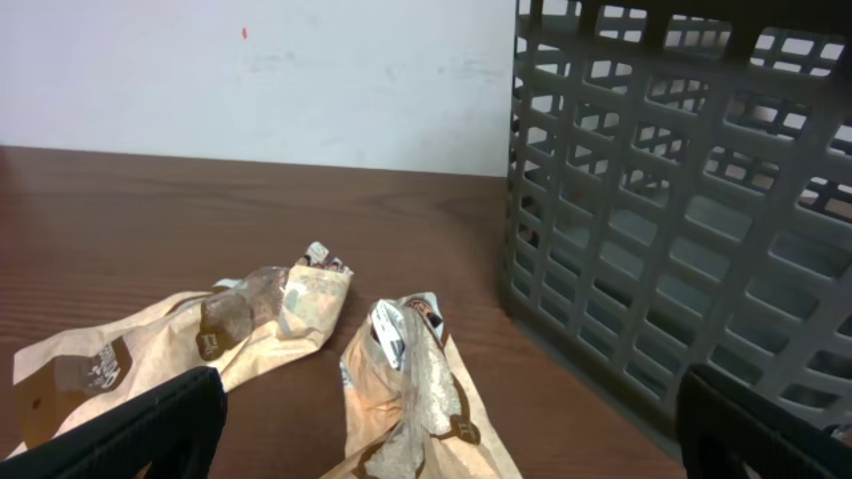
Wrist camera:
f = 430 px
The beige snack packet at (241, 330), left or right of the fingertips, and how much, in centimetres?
left by 13.0cm
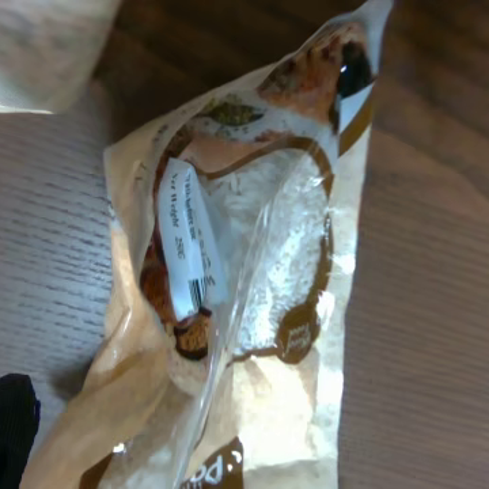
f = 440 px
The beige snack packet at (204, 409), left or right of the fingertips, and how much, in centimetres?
left by 1.1cm
